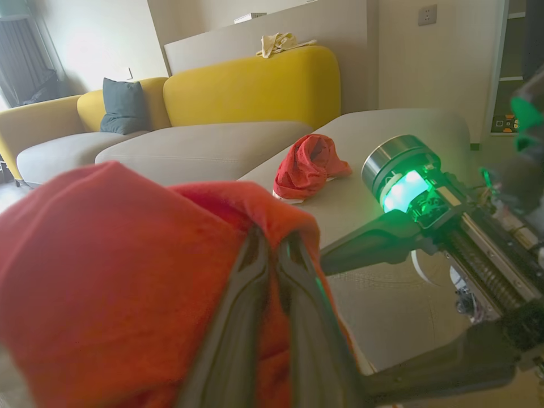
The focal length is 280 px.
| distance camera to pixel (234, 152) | 1.0 meters |
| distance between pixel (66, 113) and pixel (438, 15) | 2.6 meters |
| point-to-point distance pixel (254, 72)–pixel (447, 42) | 0.9 meters |
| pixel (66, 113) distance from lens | 2.2 meters |
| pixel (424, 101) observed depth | 1.4 meters |
